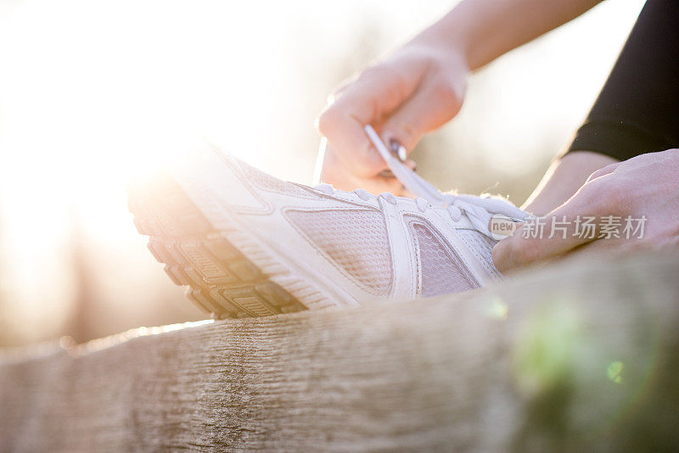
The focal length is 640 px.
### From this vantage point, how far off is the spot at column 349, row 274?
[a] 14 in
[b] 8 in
[a]

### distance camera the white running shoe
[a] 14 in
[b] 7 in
[a]

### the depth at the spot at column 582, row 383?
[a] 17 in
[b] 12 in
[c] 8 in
[c]

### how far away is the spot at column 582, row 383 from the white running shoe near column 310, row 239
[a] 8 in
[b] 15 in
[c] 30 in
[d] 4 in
[a]

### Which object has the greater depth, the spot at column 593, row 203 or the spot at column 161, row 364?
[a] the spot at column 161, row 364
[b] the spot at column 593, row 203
[a]

